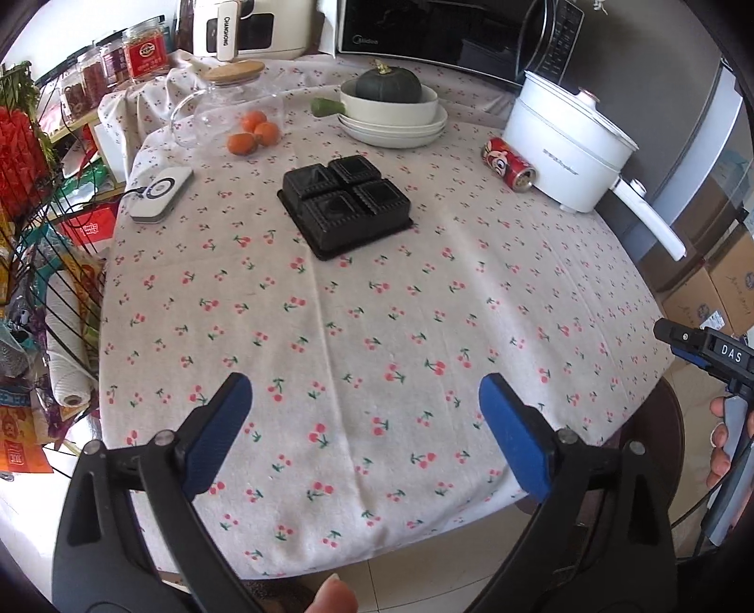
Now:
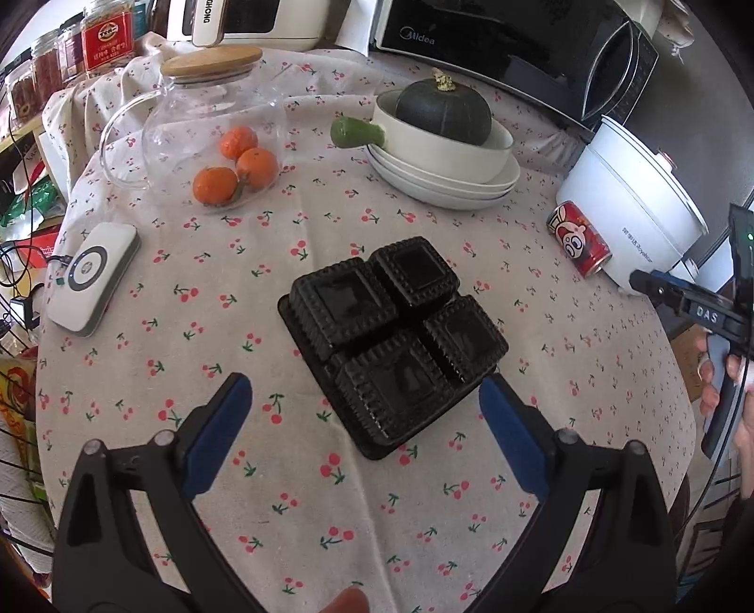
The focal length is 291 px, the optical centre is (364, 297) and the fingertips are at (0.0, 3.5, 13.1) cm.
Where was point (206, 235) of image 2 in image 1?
[236, 169]
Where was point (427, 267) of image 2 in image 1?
[359, 166]
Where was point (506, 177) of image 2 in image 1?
[434, 121]
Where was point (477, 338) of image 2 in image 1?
[384, 193]
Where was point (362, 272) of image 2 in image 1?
[321, 169]
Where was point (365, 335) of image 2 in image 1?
[318, 192]
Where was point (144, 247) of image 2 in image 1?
[197, 177]
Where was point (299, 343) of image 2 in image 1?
[286, 207]
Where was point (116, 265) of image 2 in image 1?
[180, 185]
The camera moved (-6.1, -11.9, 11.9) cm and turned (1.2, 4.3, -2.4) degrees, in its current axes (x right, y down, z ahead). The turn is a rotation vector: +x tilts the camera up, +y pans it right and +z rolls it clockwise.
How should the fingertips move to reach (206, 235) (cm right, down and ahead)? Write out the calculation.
In image 1: (236, 169)
Lens distortion: too large to triangulate
Depth ~ 19.8 cm
Right of the camera ~ -12.3 cm
Down from the camera ~ -4.8 cm
From the fingertips = (right, down, depth) - fingertips = (-12.3, -4.8, 19.8) - (0.0, 3.5, 13.1) = (-12.3, -8.3, 6.7) cm
Would the fingertips close on that exact spot? no
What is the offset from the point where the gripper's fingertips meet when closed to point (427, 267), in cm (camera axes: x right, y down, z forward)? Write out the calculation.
In image 1: (359, 166)
Lens distortion: too large to triangulate
Depth ~ 17.9 cm
Right of the camera = (x - centre x) * depth / focal length = (427 - 364) * 17.9 / 291 = 3.9 cm
Down from the camera = (y - centre y) * depth / focal length = (267 - 297) * 17.9 / 291 = -1.8 cm
From the fingertips = (right, down, depth) - fingertips = (3.9, -1.8, 17.9) - (0.0, 3.5, 13.1) = (3.9, -5.3, 4.8) cm
Would the fingertips close on that exact spot? no
